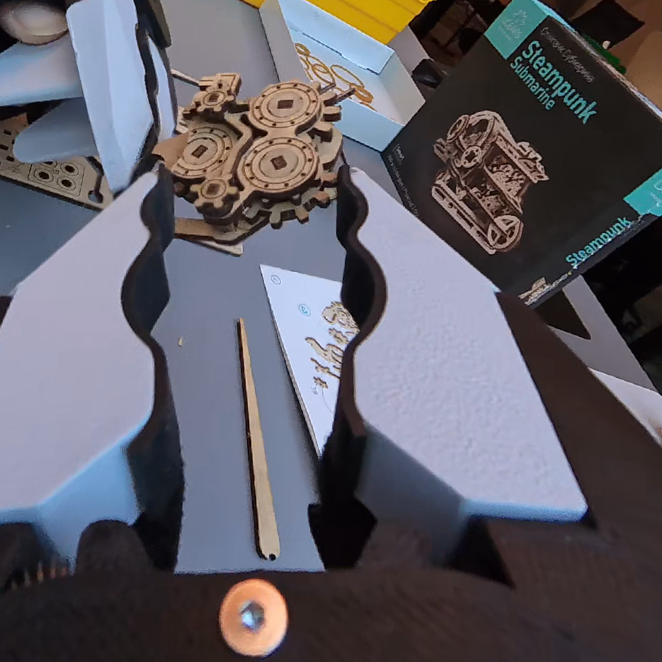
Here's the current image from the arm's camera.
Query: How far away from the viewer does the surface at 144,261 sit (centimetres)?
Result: approximately 9.7 cm
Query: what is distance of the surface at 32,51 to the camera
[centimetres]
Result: approximately 16.7 cm
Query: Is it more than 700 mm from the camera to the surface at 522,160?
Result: no
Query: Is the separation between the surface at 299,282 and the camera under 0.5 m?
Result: yes
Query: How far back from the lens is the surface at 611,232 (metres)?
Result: approximately 0.340 m
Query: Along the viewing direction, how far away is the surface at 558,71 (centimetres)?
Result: approximately 36.7 cm
